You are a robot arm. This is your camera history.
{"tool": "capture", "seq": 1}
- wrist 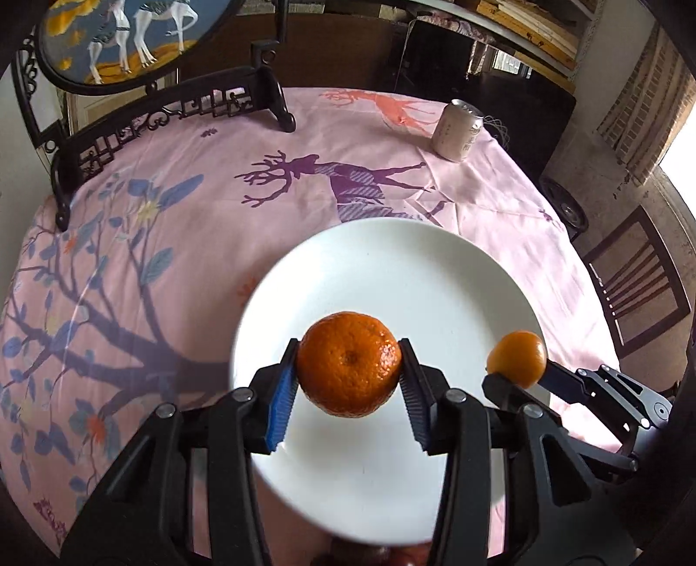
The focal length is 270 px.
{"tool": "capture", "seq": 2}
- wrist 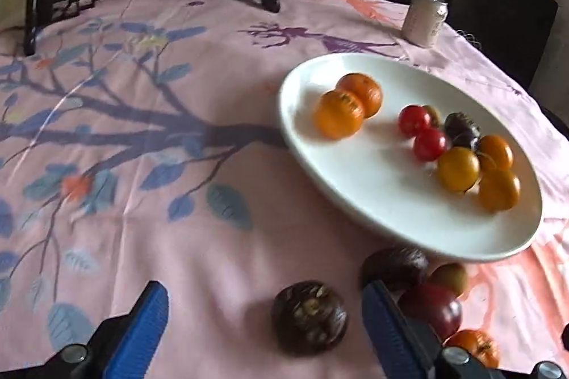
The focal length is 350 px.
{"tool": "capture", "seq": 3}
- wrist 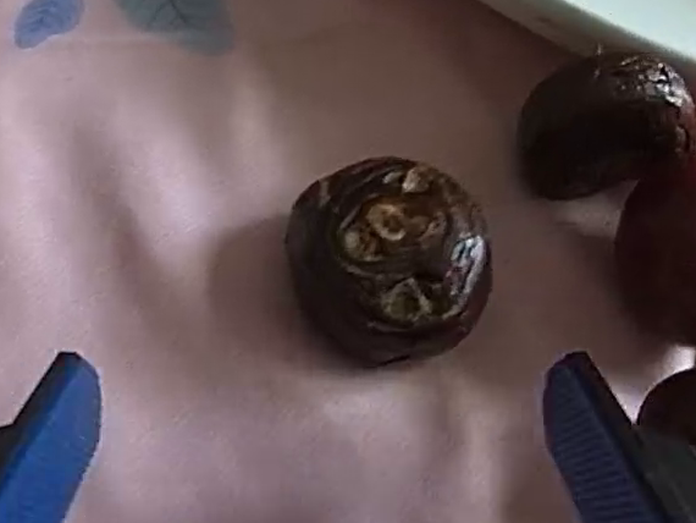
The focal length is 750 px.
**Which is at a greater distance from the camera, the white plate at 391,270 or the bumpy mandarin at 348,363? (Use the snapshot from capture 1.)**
white plate

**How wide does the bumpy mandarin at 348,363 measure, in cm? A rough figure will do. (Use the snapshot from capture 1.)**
4

